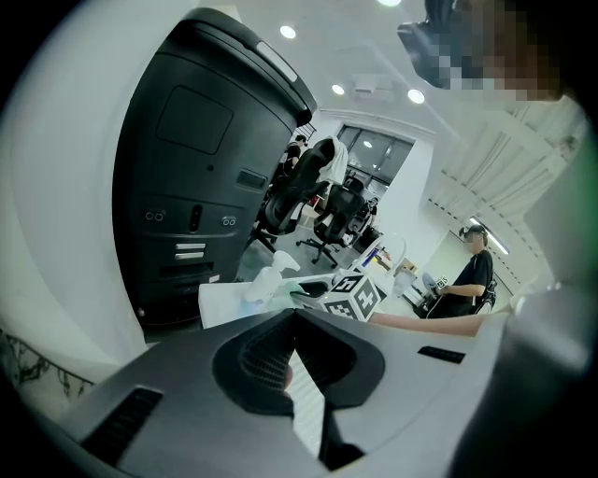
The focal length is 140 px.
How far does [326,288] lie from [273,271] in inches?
6.63

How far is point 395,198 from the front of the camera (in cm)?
392.8

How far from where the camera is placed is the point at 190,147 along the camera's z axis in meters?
0.242

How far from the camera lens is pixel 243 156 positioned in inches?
13.85

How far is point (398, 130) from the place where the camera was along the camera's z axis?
3596mm

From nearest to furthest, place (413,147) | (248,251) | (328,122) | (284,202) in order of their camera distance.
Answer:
(284,202)
(248,251)
(413,147)
(328,122)

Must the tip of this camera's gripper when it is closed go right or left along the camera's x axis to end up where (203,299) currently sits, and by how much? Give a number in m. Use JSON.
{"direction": "left", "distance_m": 0.200}

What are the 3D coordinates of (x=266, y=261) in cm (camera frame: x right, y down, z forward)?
(-29.6, 20.9, 132.1)

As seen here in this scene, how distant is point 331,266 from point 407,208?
145.03 inches

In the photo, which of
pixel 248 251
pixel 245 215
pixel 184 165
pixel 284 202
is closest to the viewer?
pixel 184 165

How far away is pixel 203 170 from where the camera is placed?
298mm

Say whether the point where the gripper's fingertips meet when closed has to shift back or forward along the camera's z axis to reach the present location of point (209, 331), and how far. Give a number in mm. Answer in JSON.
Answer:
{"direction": "back", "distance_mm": 45}

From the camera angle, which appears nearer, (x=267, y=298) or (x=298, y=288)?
(x=267, y=298)

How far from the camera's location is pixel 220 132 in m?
0.267

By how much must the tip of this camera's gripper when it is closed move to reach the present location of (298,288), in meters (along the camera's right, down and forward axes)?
(-0.006, 0.077, 0.253)

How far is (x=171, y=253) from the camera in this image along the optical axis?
35.3cm

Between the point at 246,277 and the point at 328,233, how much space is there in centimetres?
108.8

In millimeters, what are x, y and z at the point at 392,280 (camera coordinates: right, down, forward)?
(986, 420, 1274)

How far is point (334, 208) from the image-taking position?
1680 millimetres

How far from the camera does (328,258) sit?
2.172m

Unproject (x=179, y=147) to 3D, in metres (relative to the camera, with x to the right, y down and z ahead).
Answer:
(-0.264, -0.207, 0.227)

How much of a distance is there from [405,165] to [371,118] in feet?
8.222

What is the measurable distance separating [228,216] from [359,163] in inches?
241.05

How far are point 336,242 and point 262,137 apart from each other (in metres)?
1.567

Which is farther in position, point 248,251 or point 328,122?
point 328,122

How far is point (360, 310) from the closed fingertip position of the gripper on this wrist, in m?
0.150

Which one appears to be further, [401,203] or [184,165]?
[401,203]
